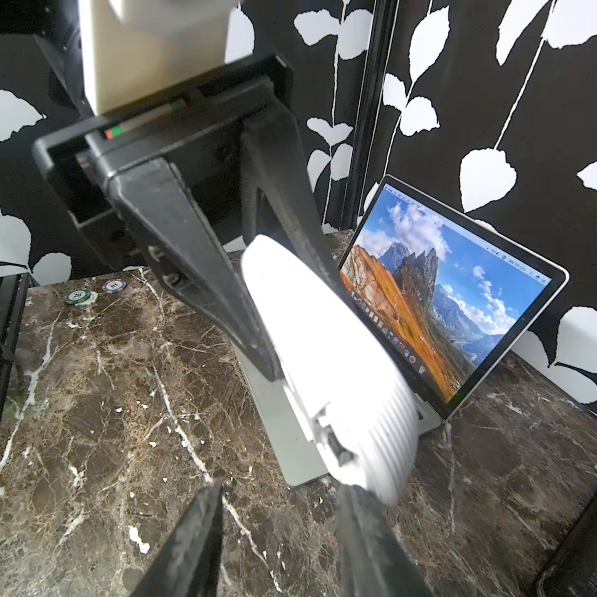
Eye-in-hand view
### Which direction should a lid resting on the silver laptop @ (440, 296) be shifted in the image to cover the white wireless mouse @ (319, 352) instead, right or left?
left

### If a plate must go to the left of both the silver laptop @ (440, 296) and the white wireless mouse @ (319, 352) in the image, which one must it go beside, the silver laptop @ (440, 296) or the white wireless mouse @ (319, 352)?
the white wireless mouse

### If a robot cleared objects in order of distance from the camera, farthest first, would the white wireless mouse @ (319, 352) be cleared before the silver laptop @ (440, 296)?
no

